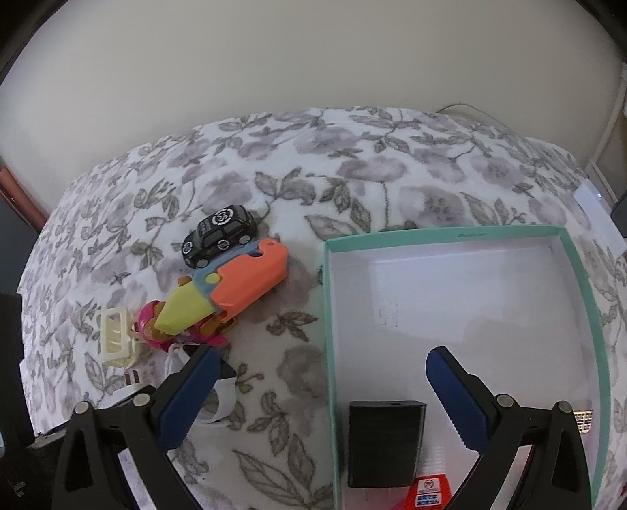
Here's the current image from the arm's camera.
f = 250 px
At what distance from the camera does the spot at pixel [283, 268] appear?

0.175 m

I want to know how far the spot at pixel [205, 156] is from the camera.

0.308 m

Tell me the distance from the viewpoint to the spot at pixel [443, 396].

0.081 m

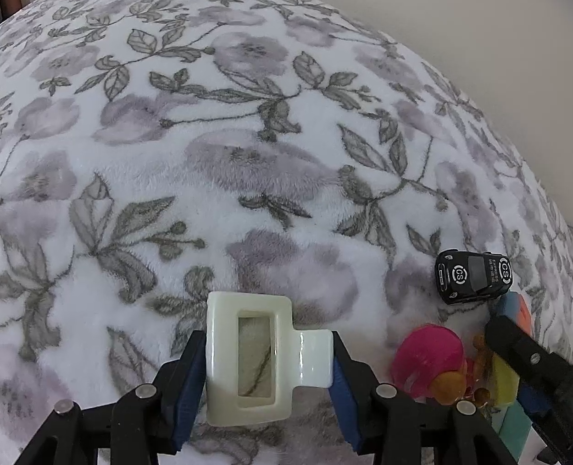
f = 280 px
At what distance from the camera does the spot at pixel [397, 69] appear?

0.239 m

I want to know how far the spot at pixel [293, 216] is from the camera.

0.145 m

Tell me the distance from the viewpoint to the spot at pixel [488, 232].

0.184 m

